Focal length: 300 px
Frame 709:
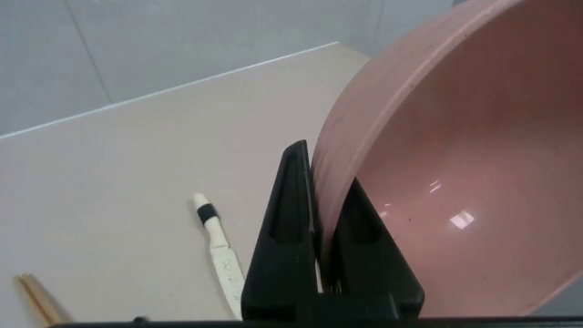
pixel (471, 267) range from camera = 15 centimeters.
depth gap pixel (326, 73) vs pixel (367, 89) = 63 centimeters.
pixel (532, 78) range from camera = 12 centimeters.
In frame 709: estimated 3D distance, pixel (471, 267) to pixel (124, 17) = 60 centimeters.
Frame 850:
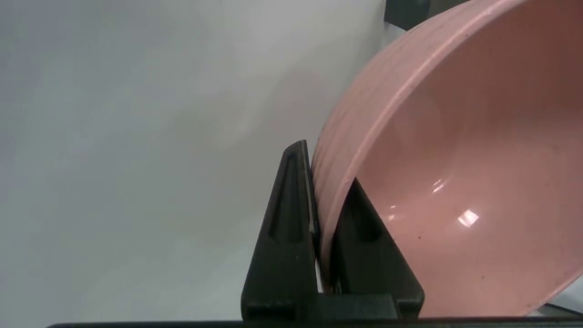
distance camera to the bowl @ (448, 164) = 15 centimeters.
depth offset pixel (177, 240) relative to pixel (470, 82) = 5 centimeters.
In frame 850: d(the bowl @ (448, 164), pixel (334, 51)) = 8 centimeters.
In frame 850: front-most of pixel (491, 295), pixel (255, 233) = Pixel (491, 295).
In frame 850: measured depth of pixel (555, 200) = 14 centimeters.
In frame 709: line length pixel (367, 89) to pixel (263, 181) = 37 centimeters.
